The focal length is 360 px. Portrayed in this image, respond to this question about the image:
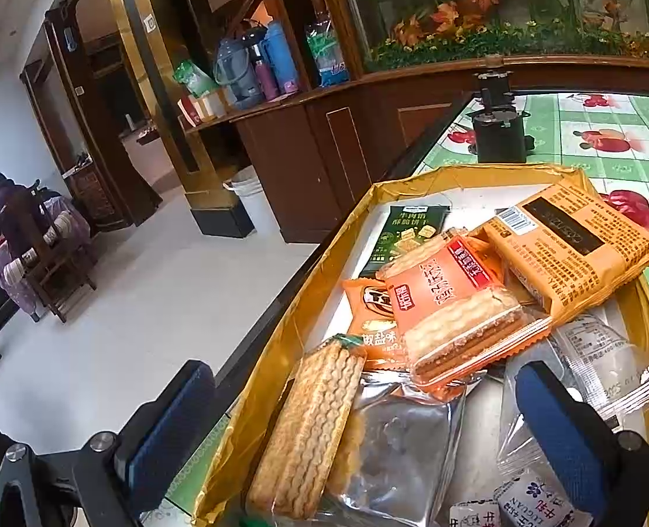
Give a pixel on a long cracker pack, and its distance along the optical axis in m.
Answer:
(311, 432), 0.137 m

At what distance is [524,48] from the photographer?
977 millimetres

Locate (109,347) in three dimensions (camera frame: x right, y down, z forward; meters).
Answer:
(-1.236, 0.475, 1.752)

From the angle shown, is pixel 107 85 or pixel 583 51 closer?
pixel 583 51

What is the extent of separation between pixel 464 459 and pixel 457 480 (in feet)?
0.037

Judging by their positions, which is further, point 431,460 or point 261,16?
point 261,16

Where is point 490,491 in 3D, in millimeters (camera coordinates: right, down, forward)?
(68, 100, 121)

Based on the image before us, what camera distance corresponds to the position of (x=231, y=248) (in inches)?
83.62

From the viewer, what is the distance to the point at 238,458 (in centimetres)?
14.8

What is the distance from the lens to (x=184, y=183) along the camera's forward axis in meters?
2.199

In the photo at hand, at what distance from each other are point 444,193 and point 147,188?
3.732 meters

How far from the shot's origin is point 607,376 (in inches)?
4.17

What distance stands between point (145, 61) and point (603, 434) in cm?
233.9

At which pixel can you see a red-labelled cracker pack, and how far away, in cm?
(457, 309), 15.4 cm

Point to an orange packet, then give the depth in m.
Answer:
(574, 239), 0.146 m

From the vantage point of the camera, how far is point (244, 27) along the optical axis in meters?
1.575

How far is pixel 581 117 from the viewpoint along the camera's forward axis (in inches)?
16.04

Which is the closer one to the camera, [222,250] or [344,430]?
[344,430]

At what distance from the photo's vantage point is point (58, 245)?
2.154m

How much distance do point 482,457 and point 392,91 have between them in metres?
1.404
